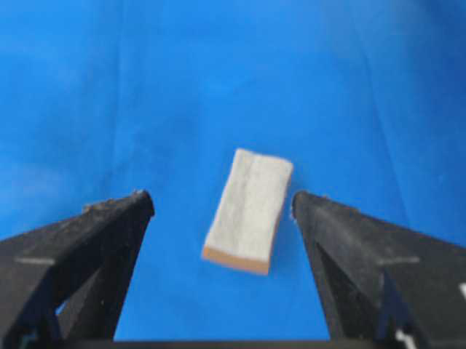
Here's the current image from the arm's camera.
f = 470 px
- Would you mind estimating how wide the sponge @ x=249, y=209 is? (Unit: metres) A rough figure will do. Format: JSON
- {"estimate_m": 0.05}
